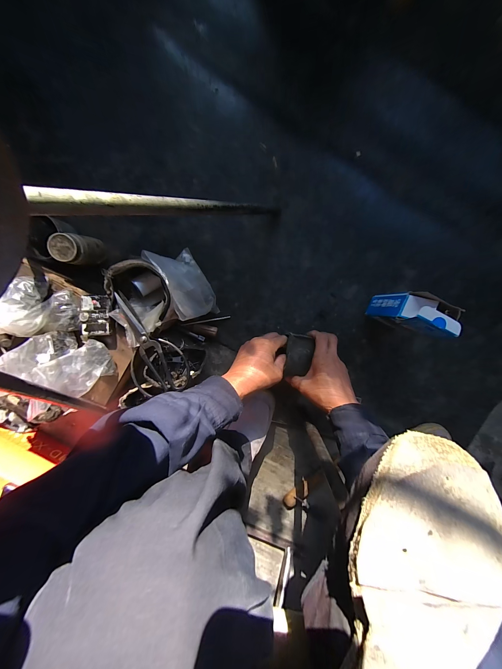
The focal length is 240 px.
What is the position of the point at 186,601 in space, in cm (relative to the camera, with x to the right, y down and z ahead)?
(-3.3, 13.7, 12.4)

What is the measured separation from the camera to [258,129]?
452mm

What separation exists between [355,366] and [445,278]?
10.38 inches

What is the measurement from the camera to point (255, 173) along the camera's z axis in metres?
0.466

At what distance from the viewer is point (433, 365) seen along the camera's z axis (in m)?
0.531

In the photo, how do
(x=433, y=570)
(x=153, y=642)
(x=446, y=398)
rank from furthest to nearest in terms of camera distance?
1. (x=446, y=398)
2. (x=433, y=570)
3. (x=153, y=642)

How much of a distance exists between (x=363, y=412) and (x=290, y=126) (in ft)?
1.718

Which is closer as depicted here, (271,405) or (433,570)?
(433,570)

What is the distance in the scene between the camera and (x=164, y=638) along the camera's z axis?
0.111m

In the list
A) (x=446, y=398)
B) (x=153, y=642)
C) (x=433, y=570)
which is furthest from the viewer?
(x=446, y=398)

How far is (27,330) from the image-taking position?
1.291 ft

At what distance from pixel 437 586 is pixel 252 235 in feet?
1.650

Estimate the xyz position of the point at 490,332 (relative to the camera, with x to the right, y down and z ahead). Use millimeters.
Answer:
(520, -4, 525)

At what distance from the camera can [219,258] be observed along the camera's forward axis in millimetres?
494

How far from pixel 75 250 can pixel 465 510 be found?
0.561 m

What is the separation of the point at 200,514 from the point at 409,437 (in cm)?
15.5

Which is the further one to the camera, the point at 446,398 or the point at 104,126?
the point at 446,398

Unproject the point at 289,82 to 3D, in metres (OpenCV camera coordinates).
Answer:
(0.071, -0.462, 0.443)

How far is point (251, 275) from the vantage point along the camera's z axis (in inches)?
19.64

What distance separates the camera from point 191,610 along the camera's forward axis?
12.3cm

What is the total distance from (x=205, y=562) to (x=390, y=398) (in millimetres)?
512

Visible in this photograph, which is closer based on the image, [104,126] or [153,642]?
[153,642]

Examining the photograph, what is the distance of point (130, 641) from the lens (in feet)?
0.351
